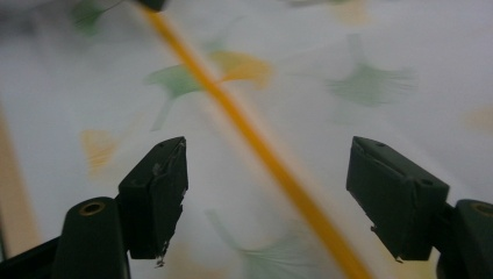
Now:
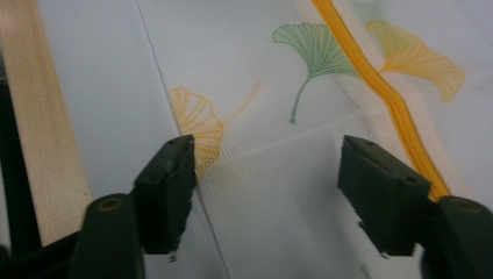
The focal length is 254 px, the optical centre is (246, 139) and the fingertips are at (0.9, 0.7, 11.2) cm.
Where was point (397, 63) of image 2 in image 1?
[229, 74]
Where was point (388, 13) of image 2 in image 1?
[227, 44]
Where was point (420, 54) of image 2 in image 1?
[246, 64]
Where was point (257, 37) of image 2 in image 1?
[136, 85]
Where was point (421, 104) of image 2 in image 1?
[244, 95]
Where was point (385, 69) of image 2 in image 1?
[221, 80]
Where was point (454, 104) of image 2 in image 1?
[267, 89]
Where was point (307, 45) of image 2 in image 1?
[170, 80]
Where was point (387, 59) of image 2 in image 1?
[224, 74]
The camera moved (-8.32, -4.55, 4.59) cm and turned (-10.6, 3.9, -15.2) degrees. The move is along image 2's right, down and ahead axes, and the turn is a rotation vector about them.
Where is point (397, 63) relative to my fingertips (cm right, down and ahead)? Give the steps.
In image 1: (229, 74)
Lens distortion: small
Corrected for the turn = (229, 74) rotated by (10.6, -3.9, 15.2) degrees = (235, 16)
Parallax in x = 235 - 397 = -162 px
Pixels from centre = 235 - 246 = -11 px
Depth = (focal length · move right - pixels from centre · move ahead) / parallax = (254 · (-8.32) - (-11) · 4.59) / (-162) = (-2113.28 - (-50.49)) / (-162) = -2062.79 / (-162) = 12.7 cm
Right of the camera = (x - centre x) · depth / focal length = (397 - 246) · 12.7 / 254 = 7.5 cm
Down from the camera = (y - centre y) · depth / focal length = (63 - 139) · 12.7 / 254 = -3.8 cm
From the fingertips = (right, down, depth) - fingertips = (7.5, -3.8, 12.7) - (0.9, 0.7, 11.2) = (6.6, -4.5, 1.5) cm
If I closed now, would that point be between the fingertips? no
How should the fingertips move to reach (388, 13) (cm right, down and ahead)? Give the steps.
In image 1: (227, 44)
Lens distortion: small
Corrected for the turn = (227, 44) rotated by (10.6, -3.9, 15.2) degrees = (242, -19)
Parallax in x = 242 - 388 = -146 px
Pixels from centre = 242 - 246 = -4 px
Depth = (focal length · move right - pixels from centre · move ahead) / parallax = (254 · (-8.32) - (-4) · 4.59) / (-146) = (-2113.28 - (-18.36)) / (-146) = -2094.92 / (-146) = 14.3 cm
Right of the camera = (x - centre x) · depth / focal length = (388 - 246) · 14.3 / 254 = 8.0 cm
Down from the camera = (y - centre y) · depth / focal length = (13 - 139) · 14.3 / 254 = -7.1 cm
From the fingertips = (right, down, depth) - fingertips = (8.0, -7.1, 14.3) - (0.9, 0.7, 11.2) = (7.1, -7.8, 3.1) cm
If I closed now, would that point be between the fingertips? no
